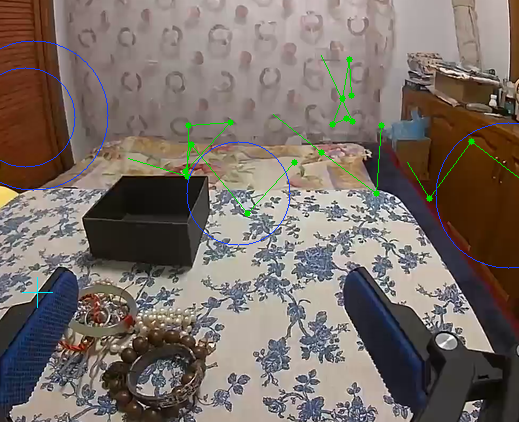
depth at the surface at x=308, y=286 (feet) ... 1.1
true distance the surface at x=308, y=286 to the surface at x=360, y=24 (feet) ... 7.0
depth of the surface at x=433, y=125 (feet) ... 5.7
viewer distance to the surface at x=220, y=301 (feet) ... 1.0
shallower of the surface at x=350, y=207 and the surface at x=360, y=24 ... surface at x=350, y=207
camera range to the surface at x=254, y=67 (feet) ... 6.7
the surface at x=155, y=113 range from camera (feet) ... 7.1
